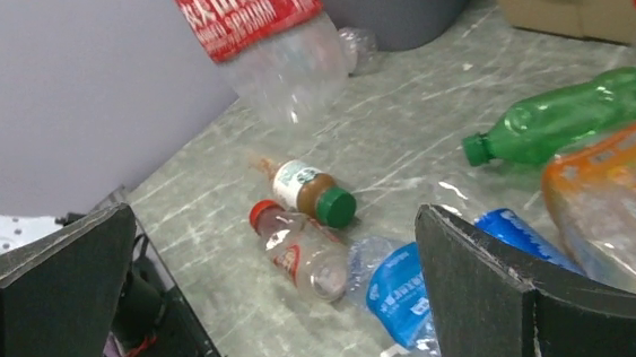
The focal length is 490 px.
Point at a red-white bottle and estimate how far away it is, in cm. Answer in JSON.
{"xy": [306, 251], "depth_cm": 43.8}
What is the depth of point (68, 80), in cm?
69.1
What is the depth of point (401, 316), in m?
0.37
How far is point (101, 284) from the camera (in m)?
0.13
